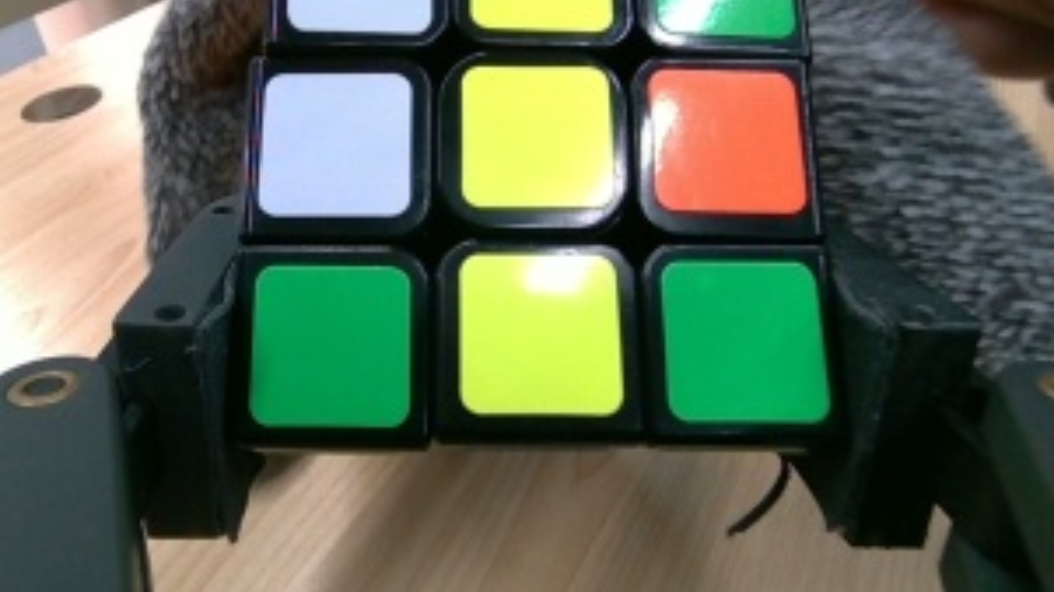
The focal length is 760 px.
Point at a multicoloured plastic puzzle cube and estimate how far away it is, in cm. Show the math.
Pixel: (534, 271)
Endpoints: (246, 169), (814, 169)
Size in pixels = 814 - 246 = 568 px
Physical size ≈ 6.3 cm
Depth = focal length × physical size / size in pixels = 760 × 6.3 / 568 = 8.4 cm
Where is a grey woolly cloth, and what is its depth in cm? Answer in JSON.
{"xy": [940, 187], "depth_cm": 12.1}
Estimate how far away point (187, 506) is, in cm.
7.9
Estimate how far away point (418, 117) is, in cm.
8.5
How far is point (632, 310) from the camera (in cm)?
7.9
